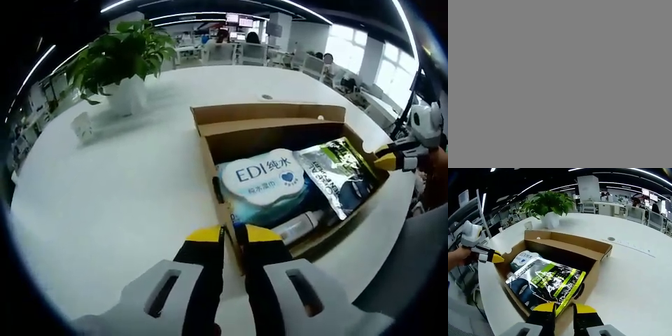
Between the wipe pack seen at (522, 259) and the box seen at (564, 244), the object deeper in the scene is the box.
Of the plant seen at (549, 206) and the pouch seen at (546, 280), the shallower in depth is the pouch.
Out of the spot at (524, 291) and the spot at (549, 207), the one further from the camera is the spot at (549, 207).
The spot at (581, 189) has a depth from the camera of 161.1 inches.
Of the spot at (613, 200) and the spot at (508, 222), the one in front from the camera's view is the spot at (613, 200).
